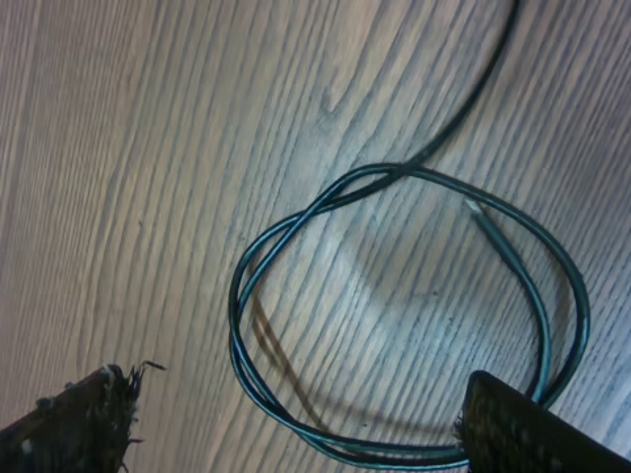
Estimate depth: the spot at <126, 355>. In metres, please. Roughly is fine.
about 0.27 m
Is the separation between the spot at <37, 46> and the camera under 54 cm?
yes
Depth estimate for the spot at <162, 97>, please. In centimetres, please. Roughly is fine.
about 24 cm
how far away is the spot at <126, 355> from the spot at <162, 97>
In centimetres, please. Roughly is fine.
about 16 cm
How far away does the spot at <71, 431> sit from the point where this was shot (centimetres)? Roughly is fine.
about 7 cm
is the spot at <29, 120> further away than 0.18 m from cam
yes
